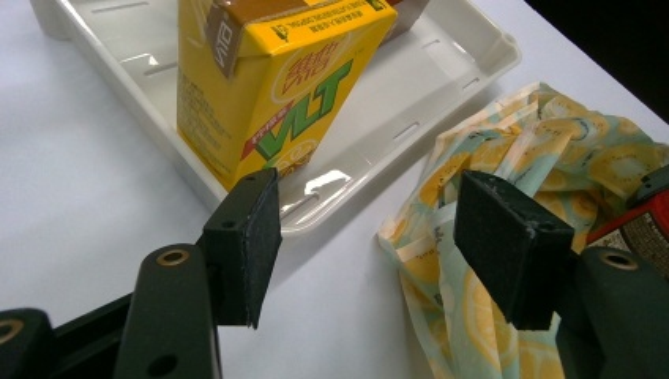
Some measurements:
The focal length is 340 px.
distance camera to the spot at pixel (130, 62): 7.9 inches
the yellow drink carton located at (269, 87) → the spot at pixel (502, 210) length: 2.9 inches
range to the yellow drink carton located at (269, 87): 4.1 inches
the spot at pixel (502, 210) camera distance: 3.2 inches
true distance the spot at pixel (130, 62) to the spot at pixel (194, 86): 4.4 inches
